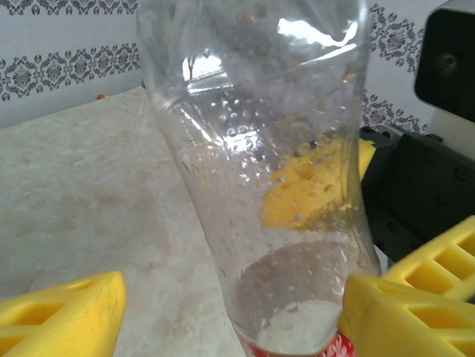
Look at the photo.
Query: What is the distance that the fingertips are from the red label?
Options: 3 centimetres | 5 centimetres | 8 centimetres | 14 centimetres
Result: 5 centimetres
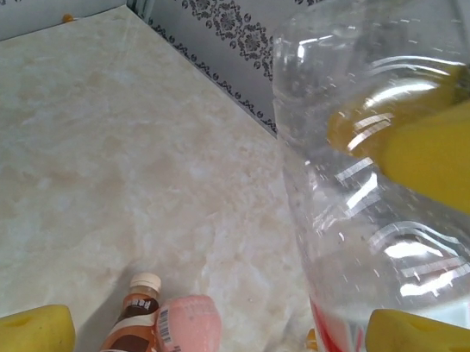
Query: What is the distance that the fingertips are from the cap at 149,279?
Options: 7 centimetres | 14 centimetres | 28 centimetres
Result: 28 centimetres
